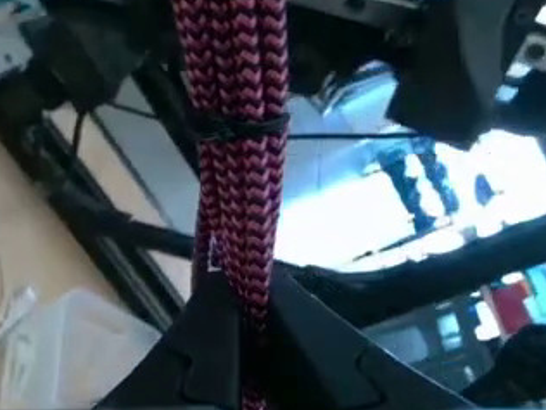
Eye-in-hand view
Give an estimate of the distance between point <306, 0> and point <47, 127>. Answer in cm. Around 45.7 centimeters
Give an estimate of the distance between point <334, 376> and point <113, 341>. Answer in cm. Around 45.1 centimeters
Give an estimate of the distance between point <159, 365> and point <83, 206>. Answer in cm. Around 52.2 centimeters
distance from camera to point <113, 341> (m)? Around 0.482 meters
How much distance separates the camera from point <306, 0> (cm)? Around 18.2 centimeters
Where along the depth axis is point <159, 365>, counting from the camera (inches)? Around 2.7 inches
